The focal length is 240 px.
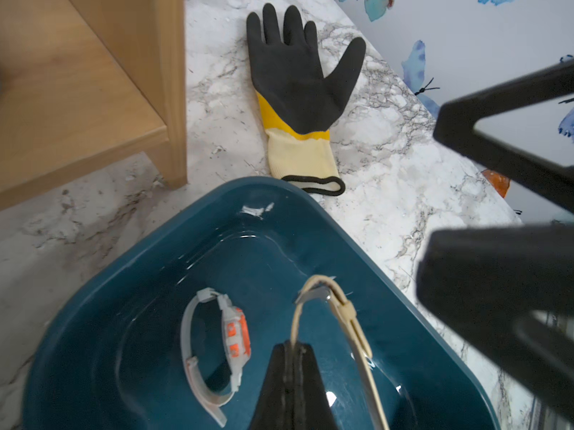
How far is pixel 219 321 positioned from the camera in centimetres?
17.2

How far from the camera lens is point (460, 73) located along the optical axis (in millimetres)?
377

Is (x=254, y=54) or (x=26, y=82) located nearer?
(x=26, y=82)

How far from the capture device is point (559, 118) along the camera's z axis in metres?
0.333

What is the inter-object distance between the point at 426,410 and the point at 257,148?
25.8 centimetres

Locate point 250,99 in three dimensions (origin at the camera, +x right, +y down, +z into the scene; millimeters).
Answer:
(-39, -117, 264)

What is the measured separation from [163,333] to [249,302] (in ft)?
0.196

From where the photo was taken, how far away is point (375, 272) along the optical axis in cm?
16.0

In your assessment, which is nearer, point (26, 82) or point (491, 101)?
point (491, 101)

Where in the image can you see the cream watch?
[348,316]

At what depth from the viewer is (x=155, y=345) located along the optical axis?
151 millimetres

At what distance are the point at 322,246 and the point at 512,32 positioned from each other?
398 millimetres

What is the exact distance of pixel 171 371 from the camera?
0.150 metres

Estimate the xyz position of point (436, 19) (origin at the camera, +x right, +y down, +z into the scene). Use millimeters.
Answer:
(226, -277, 368)

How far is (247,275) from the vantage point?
190 millimetres

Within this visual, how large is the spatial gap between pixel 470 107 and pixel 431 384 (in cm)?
18.8

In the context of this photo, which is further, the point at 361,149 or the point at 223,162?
the point at 361,149

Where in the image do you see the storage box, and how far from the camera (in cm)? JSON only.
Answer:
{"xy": [134, 297], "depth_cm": 14.0}

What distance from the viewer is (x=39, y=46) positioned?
0.125 m
